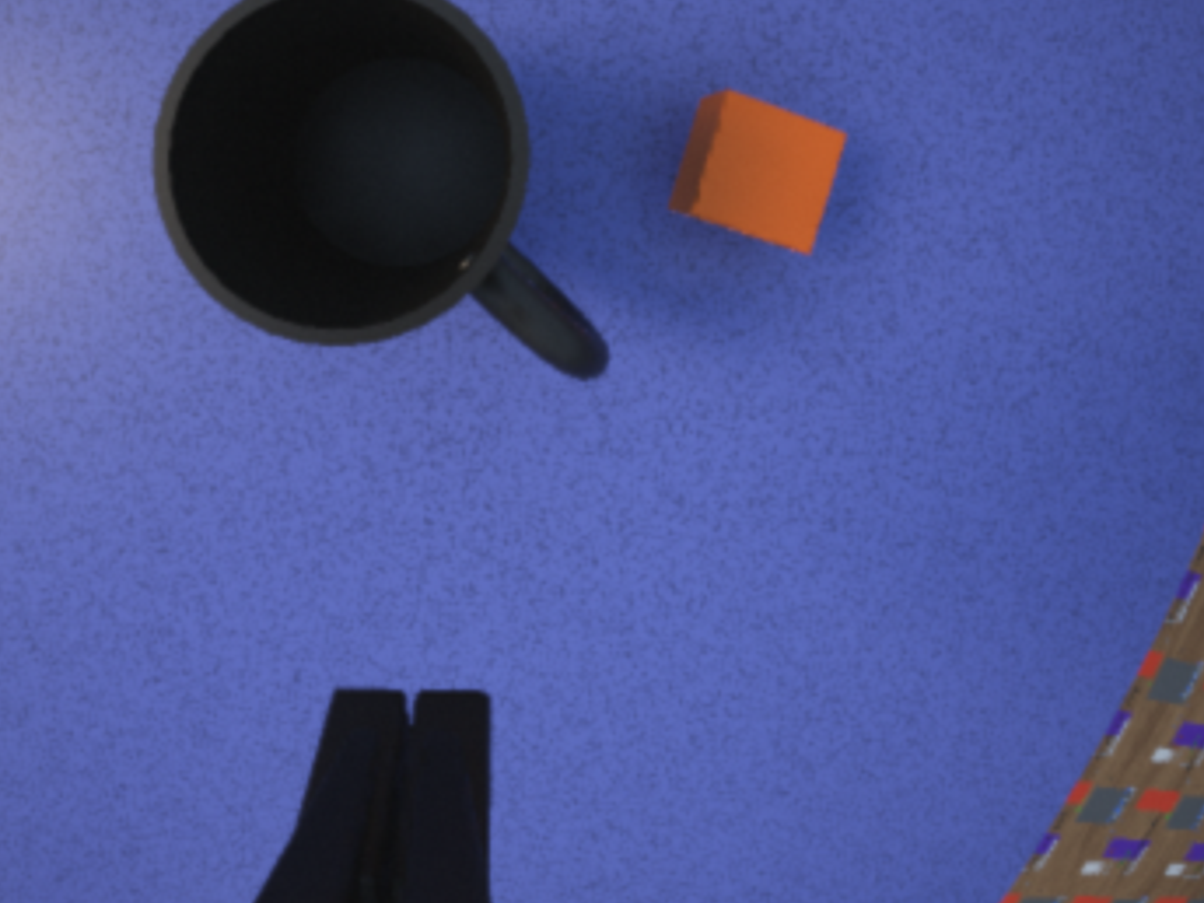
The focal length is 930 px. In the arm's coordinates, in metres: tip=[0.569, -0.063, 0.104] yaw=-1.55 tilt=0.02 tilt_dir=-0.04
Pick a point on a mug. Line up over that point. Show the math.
Mug: pixel (355, 169)
Spot straight below the gripper: (457, 420)
Gap right in the image ≈ -0.027 m
Gap up in the image ≈ 0.074 m
Image right, in the arm's axes = (cos(yaw), sin(yaw)) = (cos(-1.55), sin(-1.55)) = (0.021, -1.000)
Image up, in the arm's axes = (-sin(yaw), cos(yaw)) = (1.000, 0.021)
Move = gap right × image right + gap up × image up = -0.027 × (0.021, -1.000) + 0.074 × (1.000, 0.021) = (0.073, 0.029) m
New position = tip + move = (0.569, -0.063) + (0.073, 0.029) = (0.642, -0.034) m
Length of the move = √(0.073² + 0.029²) = 0.079 m
Already lined up (within 0.02 m)? 0.079 ≥ 0.02, so no
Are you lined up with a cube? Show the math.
Cube: pixel (757, 169)
Spot straight below the gripper: (457, 420)
Gap right in the image ≈ 0.078 m
Gap up in the image ≈ 0.075 m
Image right, in the arm's axes = (cos(yaw), sin(yaw)) = (cos(-1.55), sin(-1.55)) = (0.021, -1.000)
Image up, in the arm's axes = (-sin(yaw), cos(yaw)) = (1.000, 0.021)
Move = gap right × image right + gap up × image up = 0.078 × (0.021, -1.000) + 0.075 × (1.000, 0.021) = (0.077, -0.076) m
New position = tip + move = (0.569, -0.063) + (0.077, -0.076) = (0.646, -0.139) m
Length of the move = √(0.077² + (-0.076)²) = 0.108 m
Lined up (within 0.02 m)? 0.108 ≥ 0.02, so no
